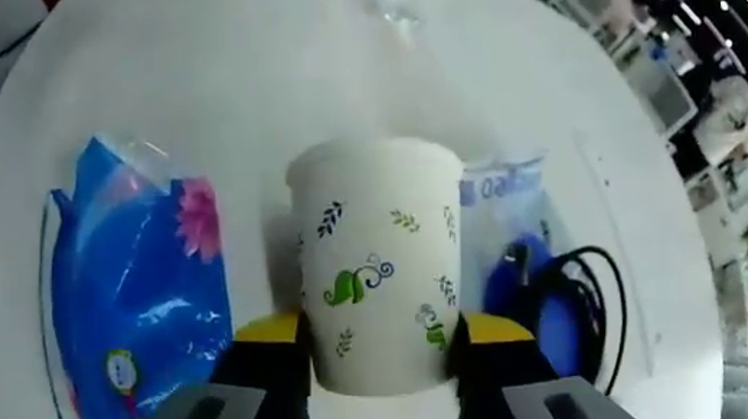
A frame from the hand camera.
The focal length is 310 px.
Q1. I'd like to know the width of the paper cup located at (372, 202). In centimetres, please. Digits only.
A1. 5.1

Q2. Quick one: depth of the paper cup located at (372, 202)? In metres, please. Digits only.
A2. 0.089

